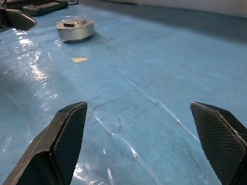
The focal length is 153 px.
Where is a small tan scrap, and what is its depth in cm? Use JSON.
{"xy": [80, 59], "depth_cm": 28.3}
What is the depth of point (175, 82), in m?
0.209
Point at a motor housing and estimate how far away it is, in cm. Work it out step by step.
Position in the image: (75, 28)
Opposite edges: (58, 32), (93, 26)
Size in pixels = sqrt((93 - 58)^2 + (32 - 26)^2) = 36 px
Real size: about 8.4 cm
Depth = focal length * real size / size in pixels = 153 * 8.4 / 36 = 35.7 cm
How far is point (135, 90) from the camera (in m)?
0.203
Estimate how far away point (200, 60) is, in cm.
24.5
